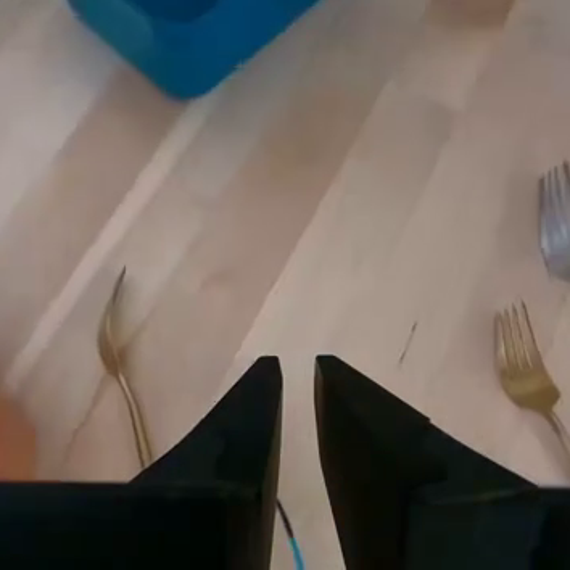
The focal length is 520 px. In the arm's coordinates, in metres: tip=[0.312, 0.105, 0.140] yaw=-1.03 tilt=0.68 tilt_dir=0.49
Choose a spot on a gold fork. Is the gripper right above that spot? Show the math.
Gold fork: at (108, 345)
Spot straight below the gripper: (256, 427)
Gap right in the picture ~ -0.073 m
Gap up in the picture ~ 0.039 m
Picture right, in the arm's axes = (cos(yaw), sin(yaw)) = (cos(-1.03), sin(-1.03)) = (0.515, -0.857)
Picture up, in the arm's axes = (-sin(yaw), cos(yaw)) = (0.857, 0.515)
Move = gap right * picture right + gap up * picture up = -0.073 * (0.515, -0.857) + 0.039 * (0.857, 0.515) = (-0.004, 0.083) m
New position = tip + move = (0.312, 0.105) + (-0.004, 0.083) = (0.308, 0.188) m
Distance to move = sqrt((-0.004)**2 + 0.083**2) = 0.083 m
Lined up (within 0.02 m)? 0.083 >= 0.02, so no
